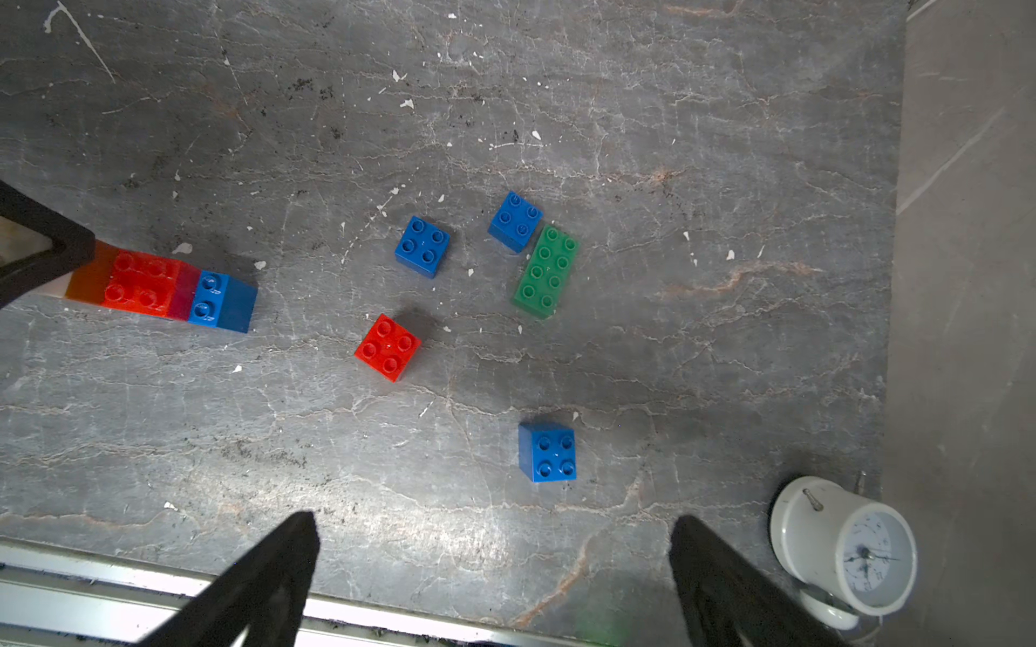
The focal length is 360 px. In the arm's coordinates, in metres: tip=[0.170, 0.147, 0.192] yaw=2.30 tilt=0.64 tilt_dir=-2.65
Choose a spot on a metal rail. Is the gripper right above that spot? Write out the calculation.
Metal rail: at (113, 582)
Going straight down, the gripper lands at: (459, 434)
Offset right in the picture ≈ -0.219 m
Offset up in the picture ≈ -0.083 m
Picture right, in the arm's axes = (cos(yaw), sin(yaw)) = (cos(2.30), sin(2.30)) = (-0.666, 0.746)
Picture up, in the arm's axes = (-sin(yaw), cos(yaw)) = (-0.746, -0.666)
Move = offset right × picture right + offset up × picture up = -0.219 × (-0.666, 0.746) + (-0.083) × (-0.746, -0.666) = (0.208, -0.108) m
Target = tip + move = (0.170, 0.147) + (0.208, -0.108) = (0.378, 0.039) m
Distance to move = √(0.208² + (-0.108)²) = 0.234 m
Lined up (within 0.02 m)? 0.234 ≥ 0.02, so no
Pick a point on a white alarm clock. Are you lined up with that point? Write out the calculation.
White alarm clock: at (845, 551)
Going straight down, the gripper lands at: (459, 434)
Offset right in the picture ≈ 0.285 m
Offset up in the picture ≈ -0.076 m
Picture right, in the arm's axes = (cos(yaw), sin(yaw)) = (cos(2.30), sin(2.30)) = (-0.666, 0.746)
Picture up, in the arm's axes = (-sin(yaw), cos(yaw)) = (-0.746, -0.666)
Move = offset right × picture right + offset up × picture up = 0.285 × (-0.666, 0.746) + (-0.076) × (-0.746, -0.666) = (-0.133, 0.263) m
Target = tip + move = (0.170, 0.147) + (-0.133, 0.263) = (0.037, 0.410) m
Distance to move = √((-0.133)² + 0.263²) = 0.295 m
Lined up (within 0.02 m)? 0.295 ≥ 0.02, so no
